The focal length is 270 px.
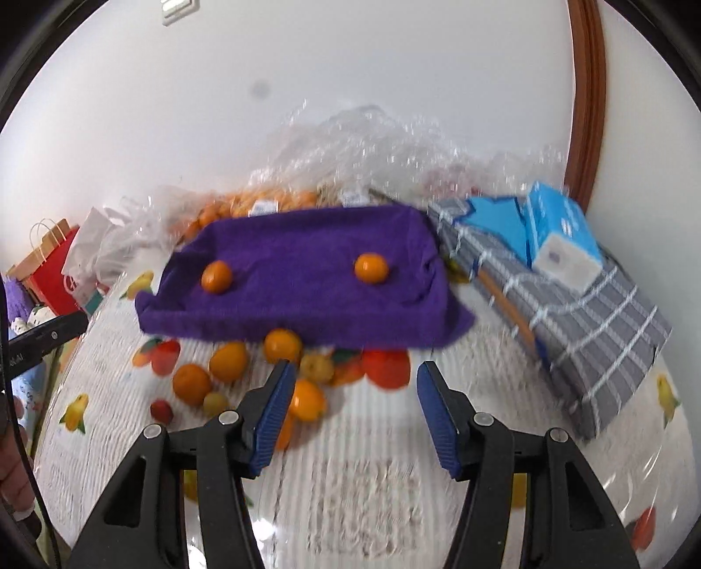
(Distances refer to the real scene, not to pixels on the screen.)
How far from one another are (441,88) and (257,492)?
0.602m

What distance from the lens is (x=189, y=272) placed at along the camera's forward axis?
12.80 inches

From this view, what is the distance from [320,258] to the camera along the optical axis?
1.118ft

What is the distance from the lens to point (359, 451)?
0.580 feet

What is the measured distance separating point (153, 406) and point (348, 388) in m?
0.188

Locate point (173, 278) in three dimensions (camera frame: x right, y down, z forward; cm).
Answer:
(-24.1, -2.5, 29.7)

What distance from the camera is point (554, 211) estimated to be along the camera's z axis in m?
0.248

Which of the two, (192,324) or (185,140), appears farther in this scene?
(185,140)

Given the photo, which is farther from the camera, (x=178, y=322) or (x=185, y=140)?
(x=185, y=140)

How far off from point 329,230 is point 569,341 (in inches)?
13.05

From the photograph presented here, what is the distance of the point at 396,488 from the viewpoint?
153 mm

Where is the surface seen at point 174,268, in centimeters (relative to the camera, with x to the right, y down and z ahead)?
(-24.7, -4.0, 30.5)

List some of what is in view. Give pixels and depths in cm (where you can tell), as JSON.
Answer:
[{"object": "smaller orange kumquat", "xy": [371, 268], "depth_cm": 28.3}, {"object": "mandarin", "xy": [216, 277], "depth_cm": 29.3}, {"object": "blue tissue pack", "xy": [561, 237], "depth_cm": 21.9}, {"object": "purple towel", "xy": [307, 245], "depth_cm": 36.6}, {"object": "grey checked box", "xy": [592, 320]}]

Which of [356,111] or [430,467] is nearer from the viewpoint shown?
[430,467]

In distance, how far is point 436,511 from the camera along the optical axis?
136 millimetres

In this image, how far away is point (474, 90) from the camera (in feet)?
1.146

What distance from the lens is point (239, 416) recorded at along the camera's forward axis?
71mm

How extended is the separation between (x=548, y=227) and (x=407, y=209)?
194 millimetres
